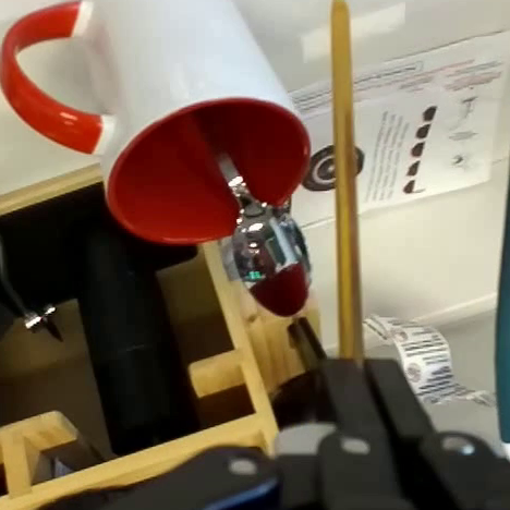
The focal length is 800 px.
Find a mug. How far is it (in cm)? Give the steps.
Position in the image: (189, 53)
Opposite edges: (88, 153), (257, 41)
Apparent size = √((257 - 88)² + (153 - 41)²) = 203 px
True size ≈ 8.9 cm
Distance = focal length × true size / apparent size = 800 × 8.9 / 203 = 35.1 cm
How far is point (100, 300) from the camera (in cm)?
46.7
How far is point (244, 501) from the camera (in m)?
0.114
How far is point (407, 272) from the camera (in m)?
0.662
